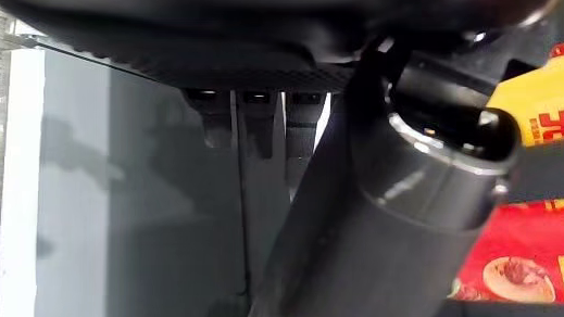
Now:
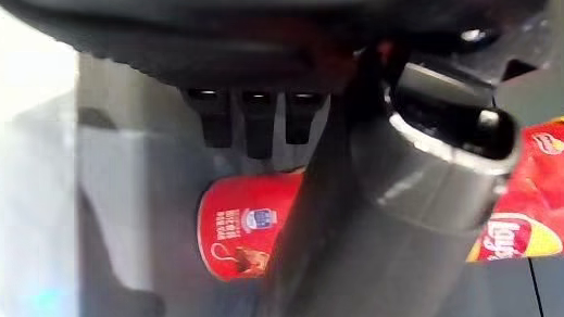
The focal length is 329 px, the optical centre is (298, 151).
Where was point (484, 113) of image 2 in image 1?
on the gripper
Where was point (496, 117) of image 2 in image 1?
on the gripper
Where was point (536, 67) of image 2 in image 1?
on the gripper
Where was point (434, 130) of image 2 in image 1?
on the gripper
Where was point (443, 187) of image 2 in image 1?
on the gripper
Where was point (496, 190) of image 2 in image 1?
on the gripper
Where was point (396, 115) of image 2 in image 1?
on the gripper
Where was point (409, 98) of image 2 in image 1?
on the gripper
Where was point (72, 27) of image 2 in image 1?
on the gripper
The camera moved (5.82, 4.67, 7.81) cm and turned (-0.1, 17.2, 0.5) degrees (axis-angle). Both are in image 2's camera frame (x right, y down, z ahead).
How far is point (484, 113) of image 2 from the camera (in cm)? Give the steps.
In image 1: it moves with the camera, so can't triangulate
Estimated depth ≈ 6.4 cm
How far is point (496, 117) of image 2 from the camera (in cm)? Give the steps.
In image 1: it moves with the camera, so can't triangulate
Estimated depth ≈ 6.7 cm
